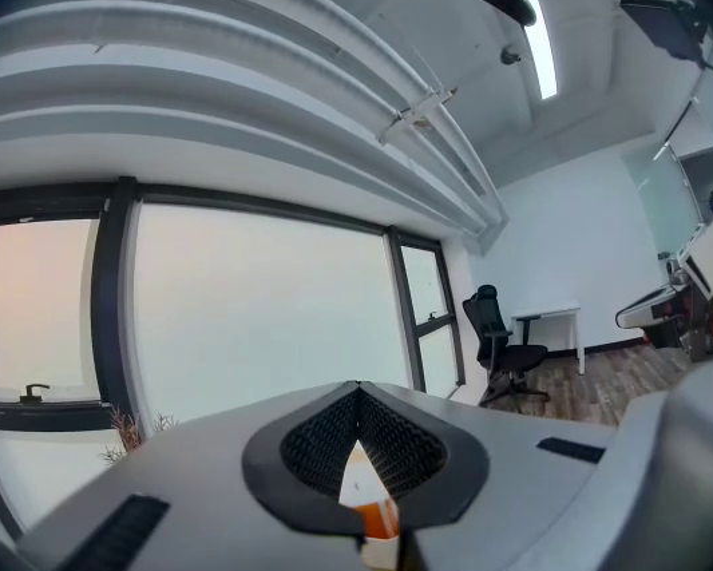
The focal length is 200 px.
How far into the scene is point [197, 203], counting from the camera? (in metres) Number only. 0.727
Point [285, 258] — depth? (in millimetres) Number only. 1002
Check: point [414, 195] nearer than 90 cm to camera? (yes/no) No
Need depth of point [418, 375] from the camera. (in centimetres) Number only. 144.2
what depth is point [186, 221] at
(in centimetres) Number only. 70.0
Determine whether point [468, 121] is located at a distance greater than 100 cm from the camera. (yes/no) Yes
